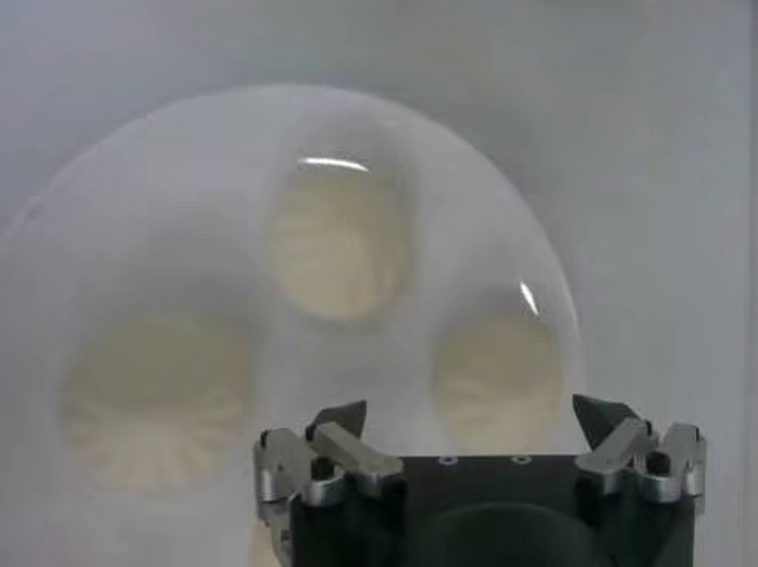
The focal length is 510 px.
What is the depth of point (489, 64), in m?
0.350
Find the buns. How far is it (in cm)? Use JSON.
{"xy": [338, 240], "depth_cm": 29.3}
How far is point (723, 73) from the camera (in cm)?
45.5
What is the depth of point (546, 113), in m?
0.369
